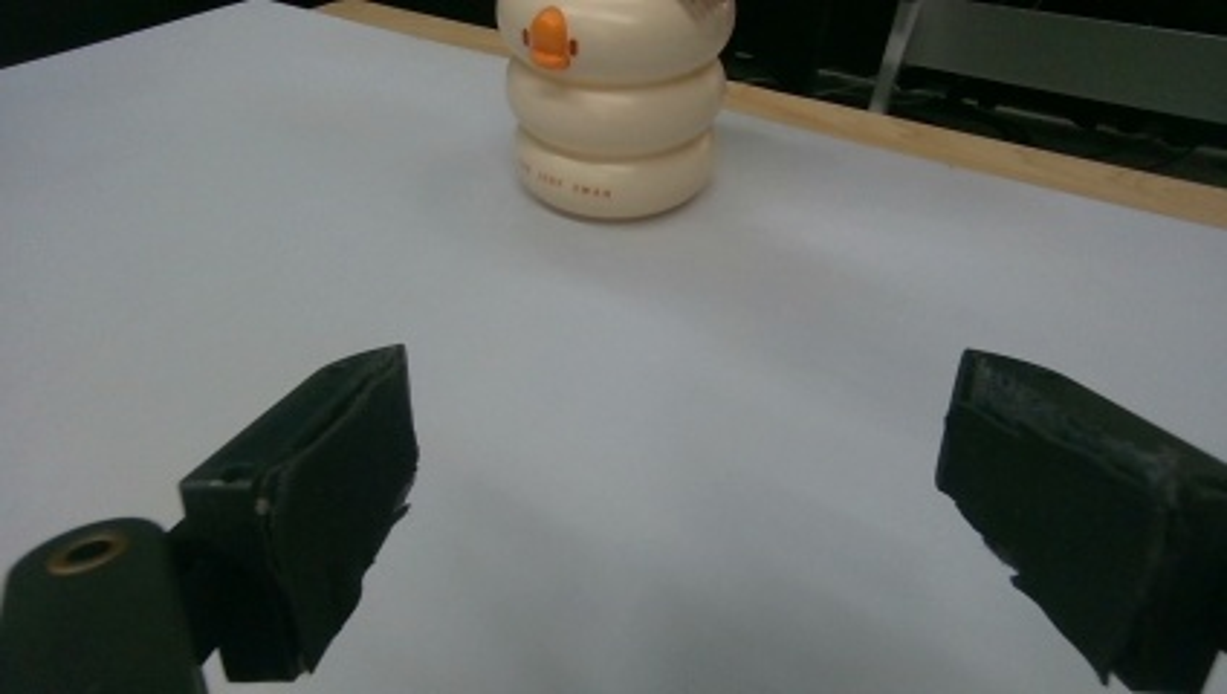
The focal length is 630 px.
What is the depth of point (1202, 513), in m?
0.06
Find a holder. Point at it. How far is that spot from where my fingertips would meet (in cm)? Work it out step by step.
Where the fingertips would meet: pixel (662, 383), depth ≈ 11.2 cm
Holder: pixel (617, 108), depth ≈ 25.7 cm
Ahead = object depth − fingertip depth = 25.7 − 11.2 = 14.5 cm
Right of the fingertips ≈ -0.7 cm
Down from the fingertips ≈ -10.4 cm
Distance = √(ahead² + right² + down²) = √(14.5² + (-0.7)² + (-10.4)²) = 17.9 cm
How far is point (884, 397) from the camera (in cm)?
22.0
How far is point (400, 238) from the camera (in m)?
0.29
